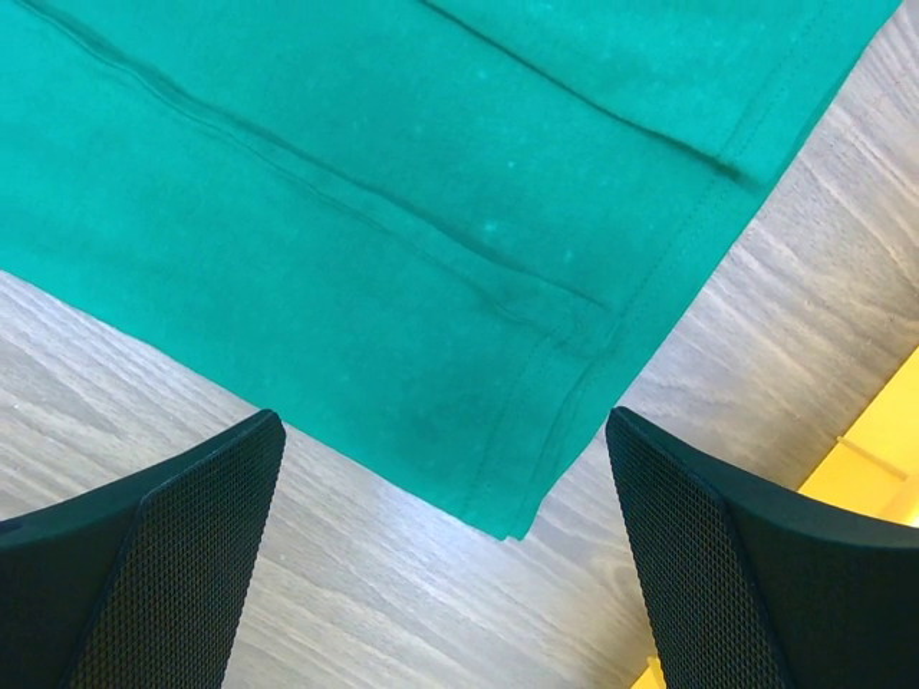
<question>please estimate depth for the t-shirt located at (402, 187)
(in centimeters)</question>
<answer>roughly 21 cm</answer>
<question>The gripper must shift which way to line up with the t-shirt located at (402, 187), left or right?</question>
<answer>left</answer>
